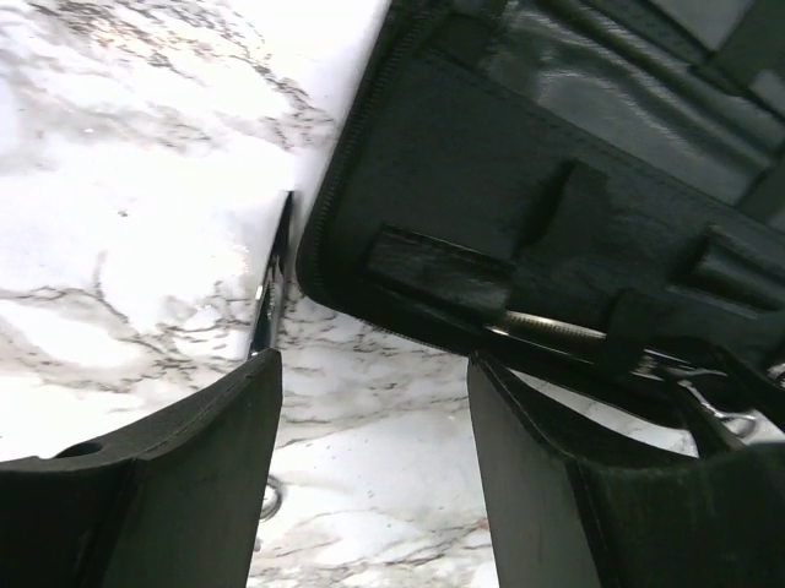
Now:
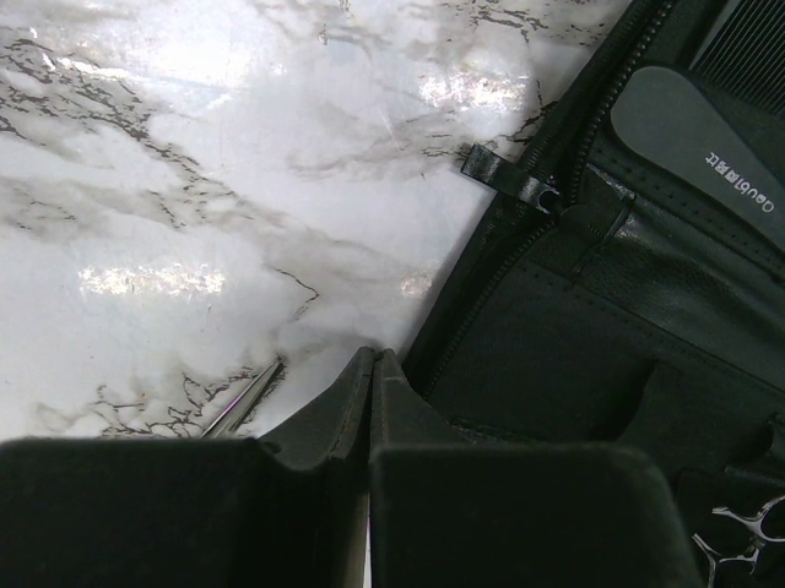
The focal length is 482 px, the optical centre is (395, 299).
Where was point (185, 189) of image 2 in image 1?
[296, 116]
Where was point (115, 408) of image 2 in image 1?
[227, 302]
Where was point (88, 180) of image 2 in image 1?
[222, 107]
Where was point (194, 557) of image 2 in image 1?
on the gripper
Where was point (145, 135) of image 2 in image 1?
[268, 70]
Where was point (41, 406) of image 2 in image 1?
[170, 297]
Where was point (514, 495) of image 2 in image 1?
on the gripper
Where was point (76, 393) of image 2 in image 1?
[198, 288]
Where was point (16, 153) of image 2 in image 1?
[170, 85]
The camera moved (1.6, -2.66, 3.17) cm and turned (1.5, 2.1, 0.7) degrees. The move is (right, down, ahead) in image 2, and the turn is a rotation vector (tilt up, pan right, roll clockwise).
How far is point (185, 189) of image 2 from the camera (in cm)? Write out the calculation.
Match in image 1: (296, 116)
Lens distortion: small
With the camera's turn undone = (296, 116) rotated by (-1.5, -2.1, -0.7) degrees = (276, 130)
Disparity in x = 276 − 185 = 91 px
Pixels from centre = 276 − 395 = -119 px
Depth = (focal length × move right − pixels from centre × move ahead) / disparity = (482 × 1.6 − (-119) × 3.17) / 91 = (771.2 − (-377.23)) / 91 = 1148.43 / 91 = 12.6 cm
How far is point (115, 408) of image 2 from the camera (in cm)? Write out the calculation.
Match in image 1: (227, 302)
Lens distortion: small
With the camera's turn undone = (227, 302) rotated by (-1.5, -2.1, -0.7) degrees = (207, 317)
Disparity in x = 207 − 115 = 92 px
Pixels from centre = 207 − 395 = -188 px
Depth = (focal length × move right − pixels from centre × move ahead) / disparity = (482 × 1.6 − (-188) × 3.17) / 92 = (771.2 − (-595.96)) / 92 = 1367.16 / 92 = 14.9 cm
